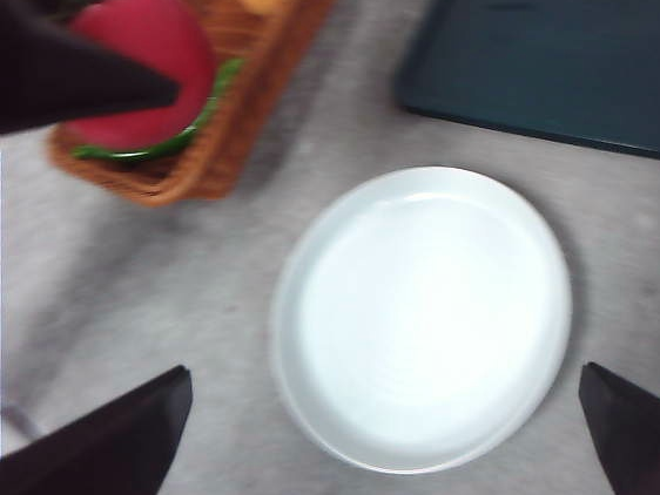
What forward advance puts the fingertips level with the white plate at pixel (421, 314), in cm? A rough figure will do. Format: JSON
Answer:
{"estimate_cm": 18}
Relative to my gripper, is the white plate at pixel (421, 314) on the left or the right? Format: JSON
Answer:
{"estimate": "right"}
